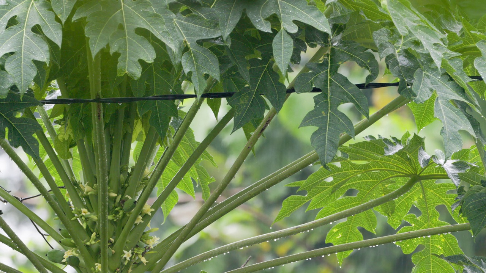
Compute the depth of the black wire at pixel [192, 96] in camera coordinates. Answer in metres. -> around 1.673 metres
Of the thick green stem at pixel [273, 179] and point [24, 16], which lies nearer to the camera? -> point [24, 16]
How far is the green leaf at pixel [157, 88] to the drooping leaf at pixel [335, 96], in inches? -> around 17.9 inches
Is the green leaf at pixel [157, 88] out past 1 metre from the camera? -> yes
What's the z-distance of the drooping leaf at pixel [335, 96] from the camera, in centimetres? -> around 160.3 centimetres
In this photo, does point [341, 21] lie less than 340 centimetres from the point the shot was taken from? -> yes
